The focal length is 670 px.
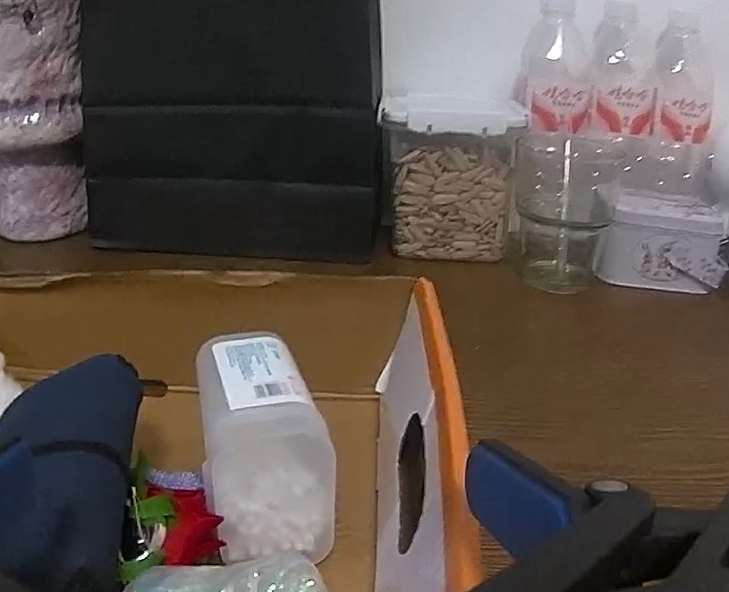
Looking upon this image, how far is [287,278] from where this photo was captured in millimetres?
330

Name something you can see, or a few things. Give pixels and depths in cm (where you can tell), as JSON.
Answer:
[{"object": "clear plastic bottle", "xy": [265, 436]}, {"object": "orange-edged cardboard box", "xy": [439, 356], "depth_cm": 25.8}, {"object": "glass", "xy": [555, 212]}, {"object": "seed jar", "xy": [450, 176], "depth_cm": 52.8}, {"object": "dark blue pouch", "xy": [72, 445], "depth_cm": 20.4}]

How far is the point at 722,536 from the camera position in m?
0.076

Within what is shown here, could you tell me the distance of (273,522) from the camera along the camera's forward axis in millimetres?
220

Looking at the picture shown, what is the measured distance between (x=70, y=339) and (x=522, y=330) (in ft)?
0.952

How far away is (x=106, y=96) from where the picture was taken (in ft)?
1.722

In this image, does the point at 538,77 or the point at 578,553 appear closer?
the point at 578,553

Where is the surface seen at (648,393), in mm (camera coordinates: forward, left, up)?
(371, -171, -58)

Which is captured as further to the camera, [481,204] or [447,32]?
[447,32]

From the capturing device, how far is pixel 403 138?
51.9 centimetres

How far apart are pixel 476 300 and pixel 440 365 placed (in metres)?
0.243

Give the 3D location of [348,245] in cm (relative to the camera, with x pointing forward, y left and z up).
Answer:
(54.8, 1.3, 4.1)

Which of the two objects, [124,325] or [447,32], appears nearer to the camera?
[124,325]

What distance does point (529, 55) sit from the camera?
562 mm

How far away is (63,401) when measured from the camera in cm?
23.1

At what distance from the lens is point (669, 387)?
377 millimetres

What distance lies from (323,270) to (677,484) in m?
0.331

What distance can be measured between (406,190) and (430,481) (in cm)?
35.1
